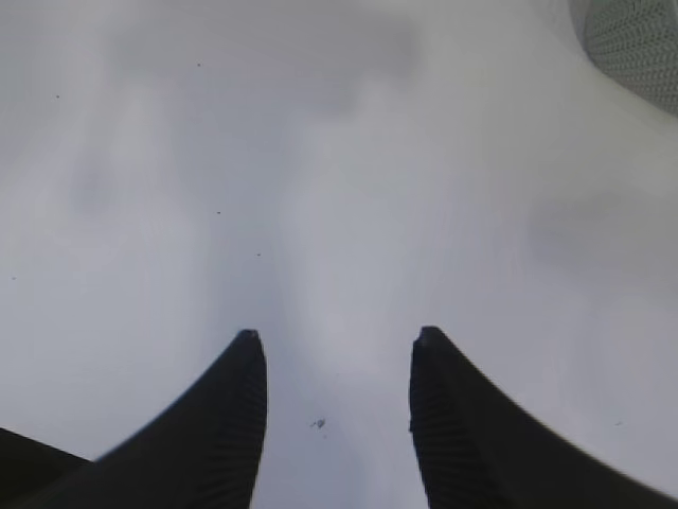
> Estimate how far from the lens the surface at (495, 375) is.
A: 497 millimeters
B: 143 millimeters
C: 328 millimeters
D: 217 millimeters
C: 328 millimeters
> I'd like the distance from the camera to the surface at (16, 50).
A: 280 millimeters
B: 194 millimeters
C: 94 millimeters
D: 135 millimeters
A: 280 millimeters
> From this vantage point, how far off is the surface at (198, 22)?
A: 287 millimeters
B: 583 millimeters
A: 287 millimeters
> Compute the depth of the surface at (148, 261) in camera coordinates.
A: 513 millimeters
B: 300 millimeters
B: 300 millimeters
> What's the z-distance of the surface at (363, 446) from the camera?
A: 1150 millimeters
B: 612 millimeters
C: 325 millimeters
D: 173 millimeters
C: 325 millimeters
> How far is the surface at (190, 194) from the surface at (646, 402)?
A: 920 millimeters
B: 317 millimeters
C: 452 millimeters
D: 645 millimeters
B: 317 millimeters
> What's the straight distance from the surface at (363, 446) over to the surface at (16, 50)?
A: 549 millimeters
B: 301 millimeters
B: 301 millimeters
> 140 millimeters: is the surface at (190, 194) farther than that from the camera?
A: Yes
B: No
A: Yes
